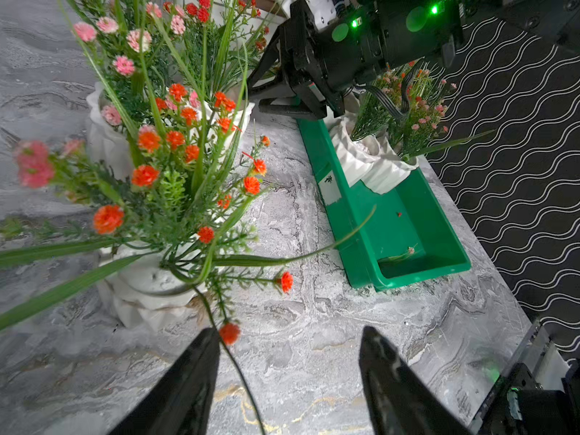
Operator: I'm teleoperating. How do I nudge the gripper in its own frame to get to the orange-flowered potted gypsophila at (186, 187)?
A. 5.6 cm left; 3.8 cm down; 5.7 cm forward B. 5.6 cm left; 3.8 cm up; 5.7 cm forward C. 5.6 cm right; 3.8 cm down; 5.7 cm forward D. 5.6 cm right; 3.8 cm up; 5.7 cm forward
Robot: B
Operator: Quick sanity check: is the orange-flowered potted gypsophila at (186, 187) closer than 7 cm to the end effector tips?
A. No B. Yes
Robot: A
